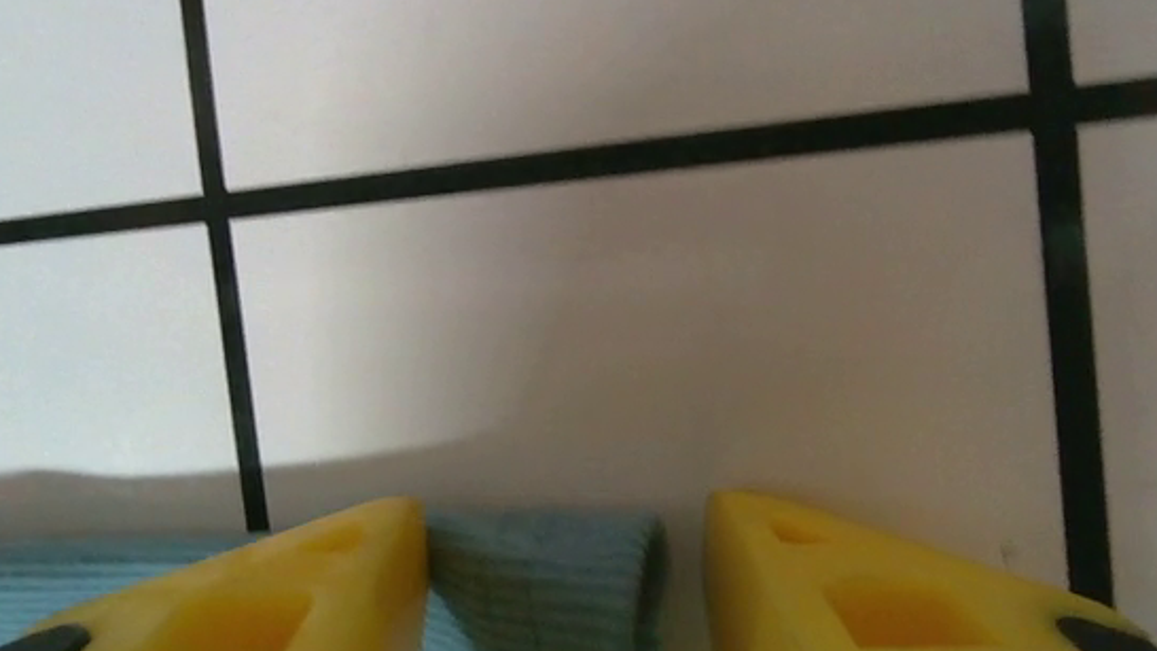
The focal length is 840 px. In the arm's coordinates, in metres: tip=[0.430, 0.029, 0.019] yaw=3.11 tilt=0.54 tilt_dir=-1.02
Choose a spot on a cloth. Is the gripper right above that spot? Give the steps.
Cloth: pixel (545, 590)
Spot straight below the gripper: (562, 538)
Gap right in the image ≈ 0.000 m
Gap up in the image ≈ -0.004 m
Image right, in the arm's axes = (cos(yaw), sin(yaw)) = (cos(3.11), sin(3.11)) = (-1.000, 0.032)
Image up, in the arm's axes = (-sin(yaw), cos(yaw)) = (-0.032, -1.000)
Move = gap right × image right + gap up × image up = 0.000 × (-1.000, 0.032) + (-0.004) × (-0.032, -1.000) = (0.000, 0.004) m
Target = tip + move = (0.430, 0.029) + (0.000, 0.004) = (0.430, 0.033) m
Length of the move = √(0.000² + 0.004²) = 0.004 m
Lined up (within 0.02 m)? 0.004 < 0.02, so yes
